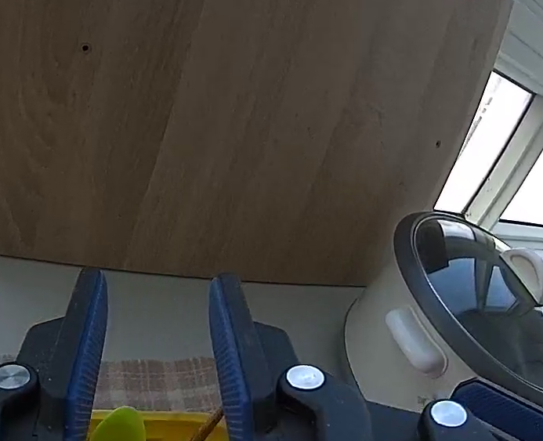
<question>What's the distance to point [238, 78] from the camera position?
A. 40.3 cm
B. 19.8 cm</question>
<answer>A</answer>
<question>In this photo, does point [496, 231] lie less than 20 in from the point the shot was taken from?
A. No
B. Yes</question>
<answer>A</answer>
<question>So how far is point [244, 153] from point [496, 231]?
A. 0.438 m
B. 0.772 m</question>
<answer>B</answer>
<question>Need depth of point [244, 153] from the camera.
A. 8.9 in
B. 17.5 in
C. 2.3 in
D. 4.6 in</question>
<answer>B</answer>
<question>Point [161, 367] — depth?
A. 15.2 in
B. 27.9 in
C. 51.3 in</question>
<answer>A</answer>
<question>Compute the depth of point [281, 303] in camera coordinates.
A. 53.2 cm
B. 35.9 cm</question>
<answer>A</answer>
